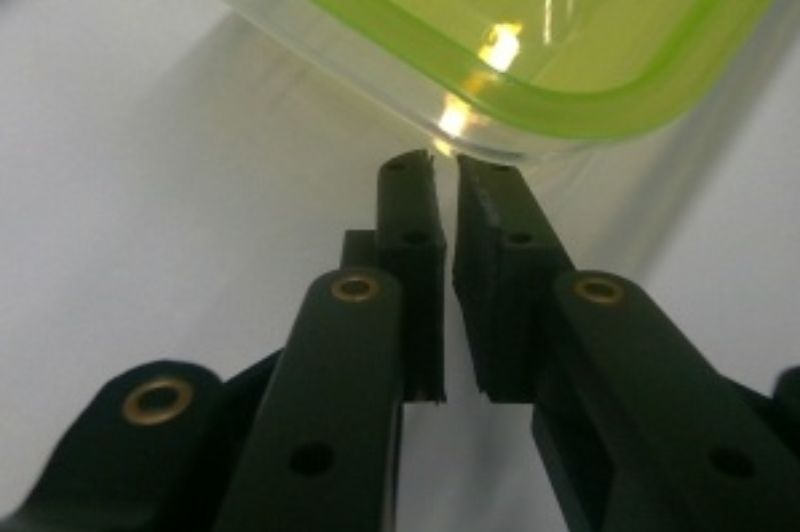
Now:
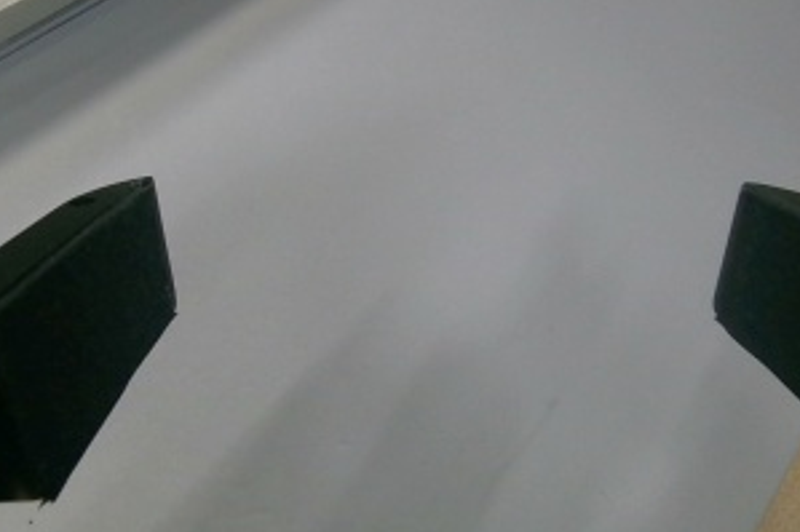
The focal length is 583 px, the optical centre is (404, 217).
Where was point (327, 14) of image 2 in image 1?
[131, 6]
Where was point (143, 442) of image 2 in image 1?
out of view
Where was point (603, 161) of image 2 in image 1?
hidden
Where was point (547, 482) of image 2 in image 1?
out of view
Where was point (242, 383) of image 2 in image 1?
out of view
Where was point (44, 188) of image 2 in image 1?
out of view
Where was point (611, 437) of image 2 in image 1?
out of view
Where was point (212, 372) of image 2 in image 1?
out of view
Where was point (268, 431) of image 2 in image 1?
out of view
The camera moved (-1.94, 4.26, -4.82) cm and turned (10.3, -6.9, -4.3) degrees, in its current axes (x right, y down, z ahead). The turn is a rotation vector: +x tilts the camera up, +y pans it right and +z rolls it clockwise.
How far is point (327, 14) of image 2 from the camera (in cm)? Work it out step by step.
Same point in image 1: (131, 6)
Lens distortion: small
Corrected for the turn = (131, 6) rotated by (-10.3, 6.9, 4.3) degrees = (234, 110)
Shift in y = 110 − 14 = 96 px
Pixels from centre = 110 − 217 = -107 px
Depth = (focal length × move down − pixels from centre × move ahead) / shift = (583 × 4.26 − (-107) × (-4.82)) / 96 = (2483.58 − 515.74) / 96 = 1967.84 / 96 = 20.5 cm
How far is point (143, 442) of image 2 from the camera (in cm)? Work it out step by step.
Same point in image 1: out of view, so can't triangulate
Estimated depth ≈ 12.8 cm
